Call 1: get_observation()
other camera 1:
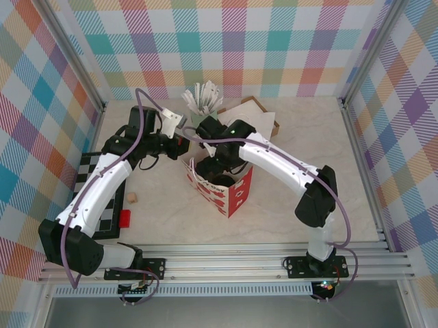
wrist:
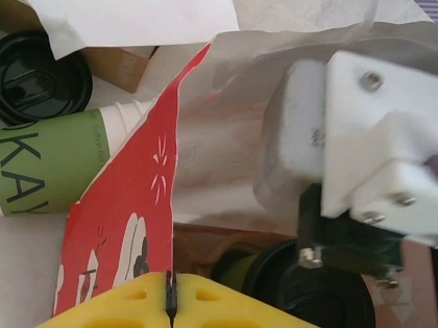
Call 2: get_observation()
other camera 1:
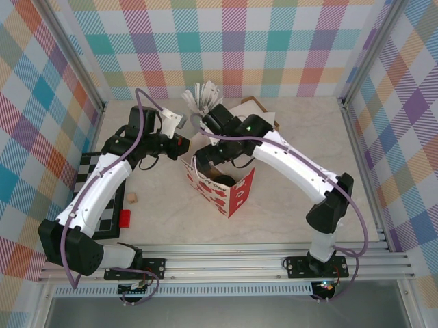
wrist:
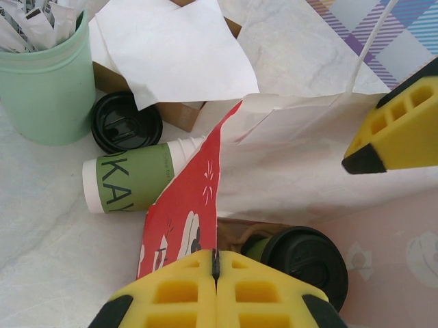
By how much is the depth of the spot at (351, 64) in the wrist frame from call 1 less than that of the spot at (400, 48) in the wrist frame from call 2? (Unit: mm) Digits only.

510

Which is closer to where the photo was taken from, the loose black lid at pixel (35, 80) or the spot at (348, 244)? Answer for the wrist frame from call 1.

spot at (348, 244)

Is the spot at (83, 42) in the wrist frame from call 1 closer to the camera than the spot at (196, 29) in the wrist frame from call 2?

yes

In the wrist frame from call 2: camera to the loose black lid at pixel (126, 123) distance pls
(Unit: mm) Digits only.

361

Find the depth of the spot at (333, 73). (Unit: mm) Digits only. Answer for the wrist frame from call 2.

579

